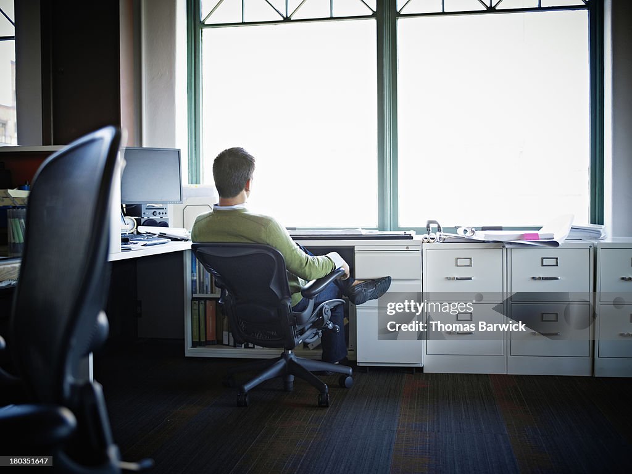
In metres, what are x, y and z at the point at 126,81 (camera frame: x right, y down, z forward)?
(-1.22, -1.00, 3.60)

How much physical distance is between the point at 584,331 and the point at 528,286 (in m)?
0.36

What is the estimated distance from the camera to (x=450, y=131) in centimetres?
358

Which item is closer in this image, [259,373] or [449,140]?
[259,373]

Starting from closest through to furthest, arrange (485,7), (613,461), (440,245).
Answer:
(613,461) < (440,245) < (485,7)

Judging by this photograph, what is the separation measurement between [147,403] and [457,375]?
5.19 feet

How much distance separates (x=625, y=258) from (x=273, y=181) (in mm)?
2133

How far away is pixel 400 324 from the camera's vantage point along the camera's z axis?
3.02 meters

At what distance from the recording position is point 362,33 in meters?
3.69

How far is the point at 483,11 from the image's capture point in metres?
3.54

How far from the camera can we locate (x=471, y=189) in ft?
11.7

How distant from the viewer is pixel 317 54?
3734mm

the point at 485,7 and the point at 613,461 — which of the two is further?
the point at 485,7

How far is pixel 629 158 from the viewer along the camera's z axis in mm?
3273

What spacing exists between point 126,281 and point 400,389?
6.19 ft

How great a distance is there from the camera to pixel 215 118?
3832 mm

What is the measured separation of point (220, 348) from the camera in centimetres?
333

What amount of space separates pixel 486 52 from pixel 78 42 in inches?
102

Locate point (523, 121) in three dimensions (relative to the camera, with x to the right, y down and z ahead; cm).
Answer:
(130, -73, 350)

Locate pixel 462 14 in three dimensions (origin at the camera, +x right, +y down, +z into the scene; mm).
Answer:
(940, -1426, 3574)

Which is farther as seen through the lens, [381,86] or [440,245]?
[381,86]

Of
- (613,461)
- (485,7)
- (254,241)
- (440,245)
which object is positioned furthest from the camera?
(485,7)

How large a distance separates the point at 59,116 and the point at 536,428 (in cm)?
325
